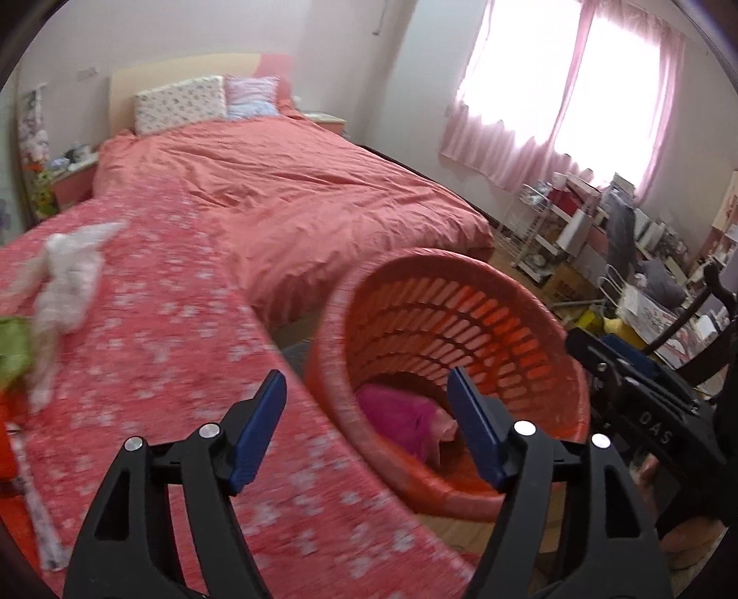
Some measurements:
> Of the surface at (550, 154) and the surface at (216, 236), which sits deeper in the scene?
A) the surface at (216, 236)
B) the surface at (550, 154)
B) the surface at (550, 154)
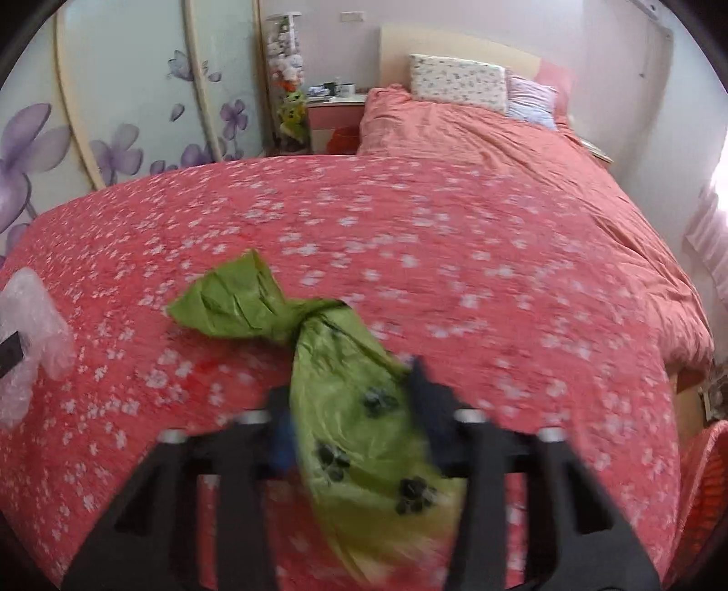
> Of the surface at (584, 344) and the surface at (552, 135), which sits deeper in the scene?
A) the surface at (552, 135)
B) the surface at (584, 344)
A) the surface at (552, 135)
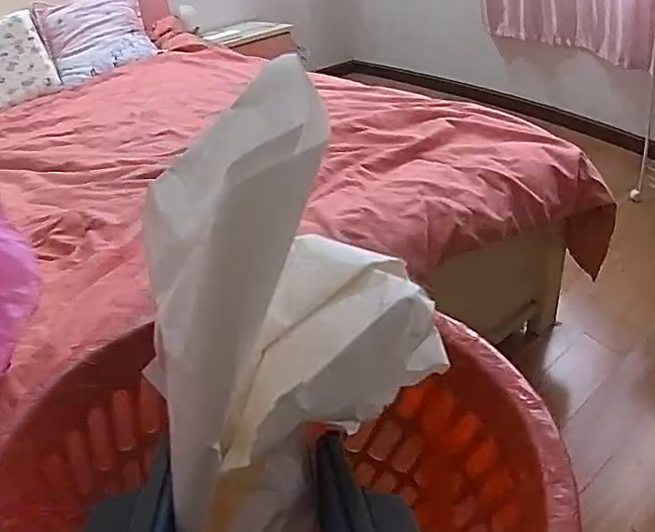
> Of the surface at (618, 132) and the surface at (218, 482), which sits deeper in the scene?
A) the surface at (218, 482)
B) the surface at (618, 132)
B) the surface at (618, 132)
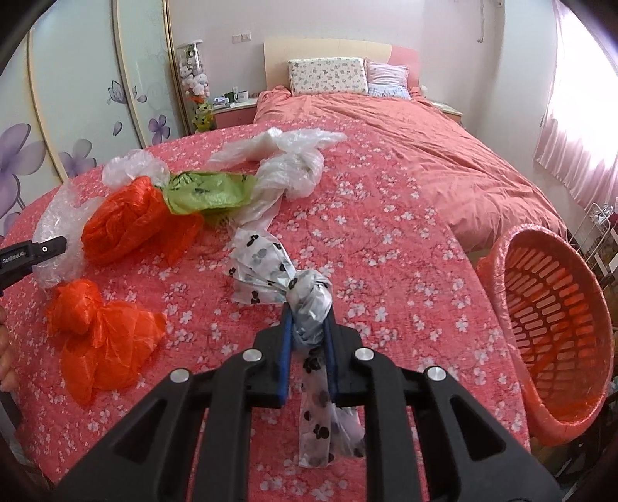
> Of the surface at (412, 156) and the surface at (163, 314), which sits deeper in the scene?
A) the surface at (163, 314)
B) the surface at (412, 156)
B) the surface at (412, 156)
